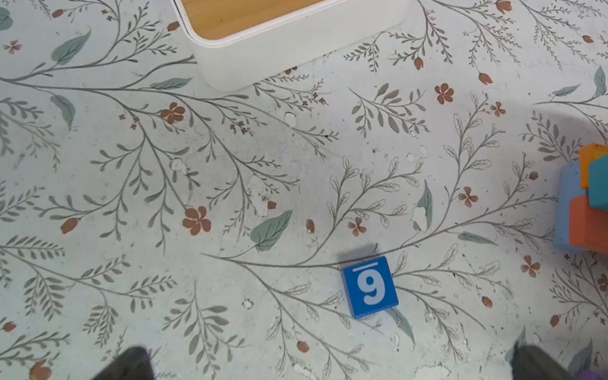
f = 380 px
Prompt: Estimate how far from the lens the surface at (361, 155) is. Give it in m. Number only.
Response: 0.280

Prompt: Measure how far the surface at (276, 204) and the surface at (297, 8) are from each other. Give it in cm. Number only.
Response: 12.4

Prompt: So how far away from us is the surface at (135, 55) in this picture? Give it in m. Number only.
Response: 0.290

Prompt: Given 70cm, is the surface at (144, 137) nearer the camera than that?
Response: Yes.

